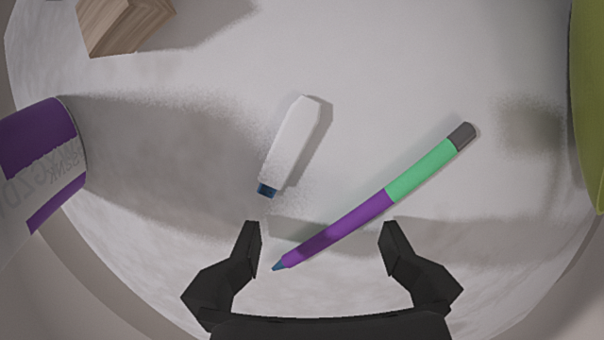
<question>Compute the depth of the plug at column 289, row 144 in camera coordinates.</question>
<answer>8.5 cm or so.</answer>
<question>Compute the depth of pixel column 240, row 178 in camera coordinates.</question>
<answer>10.0 cm or so.</answer>
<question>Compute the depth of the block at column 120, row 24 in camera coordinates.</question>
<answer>4.3 cm or so.</answer>
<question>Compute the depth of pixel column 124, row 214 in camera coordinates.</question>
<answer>11.9 cm or so.</answer>
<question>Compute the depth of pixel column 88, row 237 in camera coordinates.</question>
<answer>14.4 cm or so.</answer>
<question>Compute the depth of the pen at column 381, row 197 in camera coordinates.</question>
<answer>9.3 cm or so.</answer>
